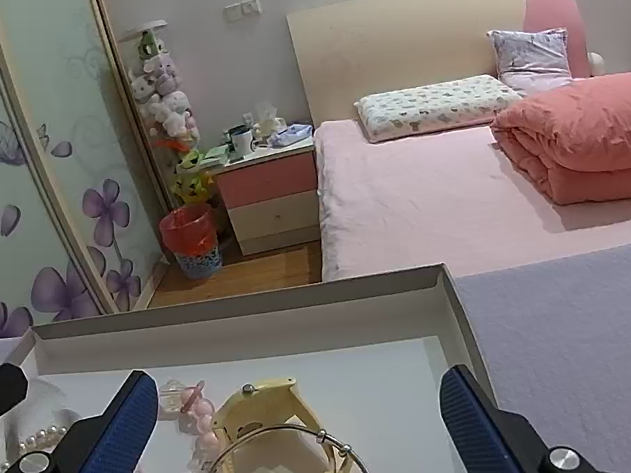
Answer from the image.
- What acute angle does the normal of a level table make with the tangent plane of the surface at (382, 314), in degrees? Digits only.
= 44
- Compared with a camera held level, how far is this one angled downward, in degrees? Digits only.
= 26
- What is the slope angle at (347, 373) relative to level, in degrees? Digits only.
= 2
